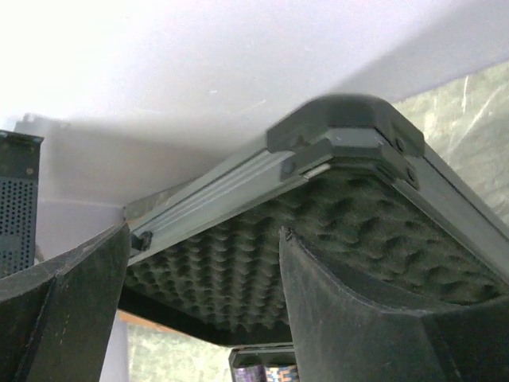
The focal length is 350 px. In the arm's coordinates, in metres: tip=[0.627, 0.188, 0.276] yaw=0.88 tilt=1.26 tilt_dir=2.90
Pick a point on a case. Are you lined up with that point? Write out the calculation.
Case: at (364, 210)
Spot straight below the gripper: (332, 235)
Gap right in the picture ≈ 0.025 m
Gap up in the picture ≈ 0.013 m
Picture right, in the arm's axes = (cos(yaw), sin(yaw)) = (cos(0.88), sin(0.88)) = (0.637, 0.771)
Picture up, in the arm's axes = (-sin(yaw), cos(yaw)) = (-0.771, 0.637)
Move = gap right × picture right + gap up × picture up = 0.025 × (0.637, 0.771) + 0.013 × (-0.771, 0.637) = (0.006, 0.028) m
New position = tip + move = (0.627, 0.188) + (0.006, 0.028) = (0.633, 0.216) m
Length of the move = √(0.006² + 0.028²) = 0.029 m
Lined up (within 0.02 m)? 0.029 ≥ 0.02, so no
